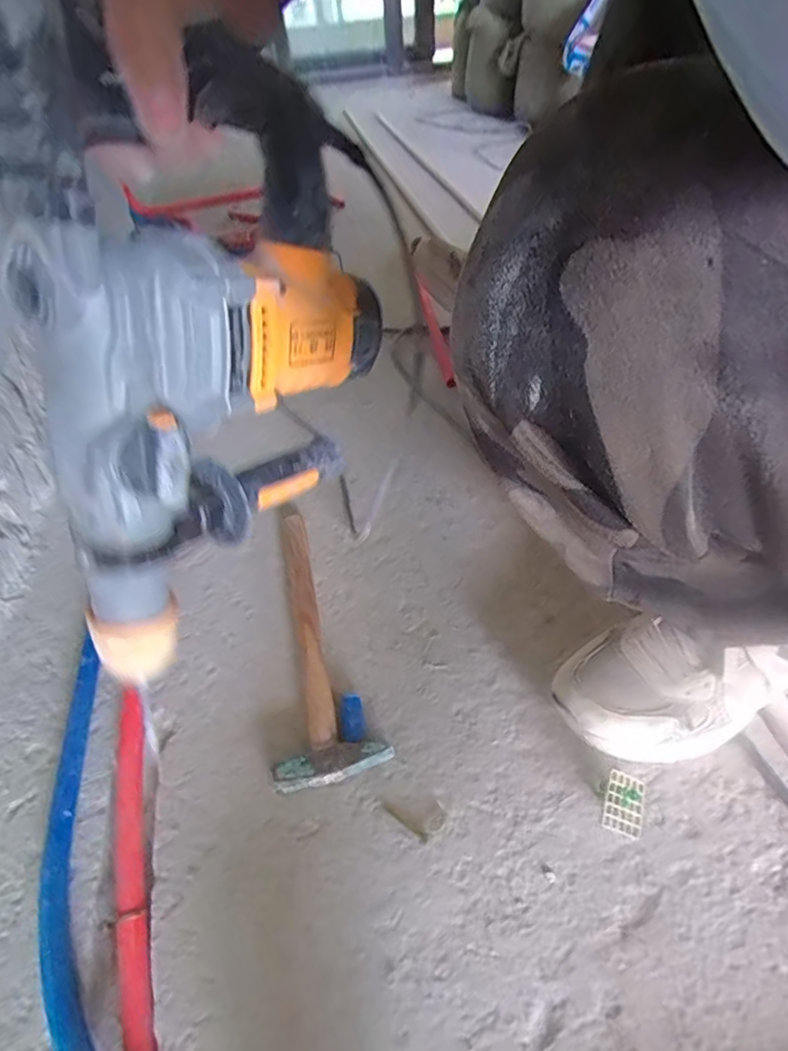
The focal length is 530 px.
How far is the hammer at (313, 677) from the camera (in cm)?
54.6
